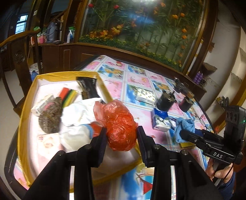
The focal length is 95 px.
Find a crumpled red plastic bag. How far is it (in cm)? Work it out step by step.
Pixel: (119, 124)
Edge pixels: (107, 103), (130, 149)
Apparent size = sqrt((130 - 107)^2 + (149 - 103)^2) = 51 px
Physical size: about 6.2 cm
Depth = focal length * physical size / apparent size = 95 * 6.2 / 51 = 11.5 cm
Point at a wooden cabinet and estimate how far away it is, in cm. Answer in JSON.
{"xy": [64, 53], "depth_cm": 108.7}
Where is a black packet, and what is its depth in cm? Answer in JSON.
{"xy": [87, 88], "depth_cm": 24.8}
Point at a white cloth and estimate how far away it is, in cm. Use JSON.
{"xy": [78, 115], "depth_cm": 18.8}
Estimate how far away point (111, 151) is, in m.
0.18
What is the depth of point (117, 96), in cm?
33.8
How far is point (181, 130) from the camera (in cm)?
16.0
